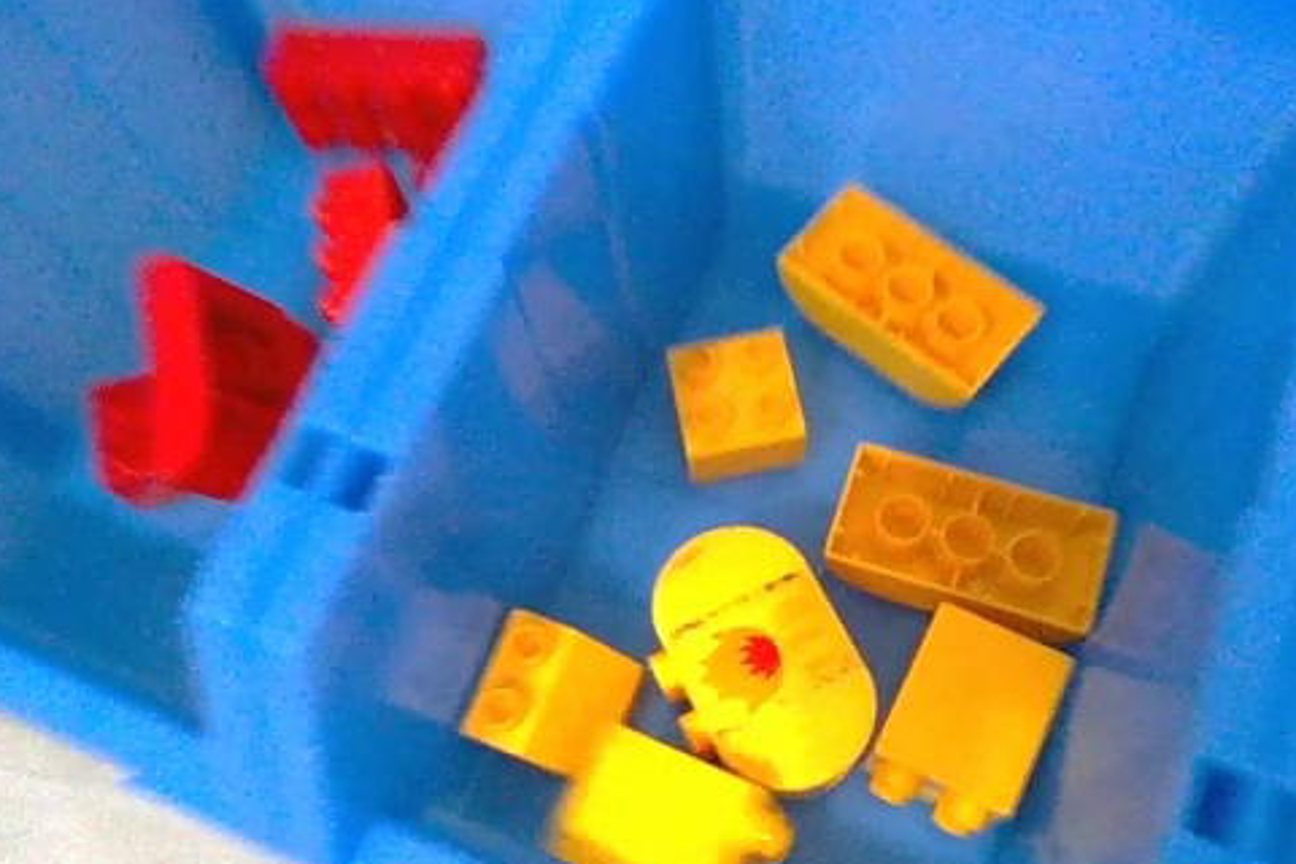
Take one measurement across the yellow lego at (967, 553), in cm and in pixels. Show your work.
Actual size: about 3.3 cm
Edges: (953, 604), (988, 479)
Size in the image = sqrt((988 - 953)^2 + (604 - 479)^2) = 130 px
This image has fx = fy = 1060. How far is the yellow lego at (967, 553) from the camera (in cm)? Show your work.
Distance from the camera = focal length * actual size / size in the image = 1060 * 3.3 / 130 = 26.9 cm
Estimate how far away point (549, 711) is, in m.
0.24
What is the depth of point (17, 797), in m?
0.28
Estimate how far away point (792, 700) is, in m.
0.23
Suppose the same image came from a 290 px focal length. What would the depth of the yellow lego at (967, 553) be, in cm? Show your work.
Distance from the camera = focal length * actual size / size in the image = 290 * 3.3 / 130 = 7.4 cm
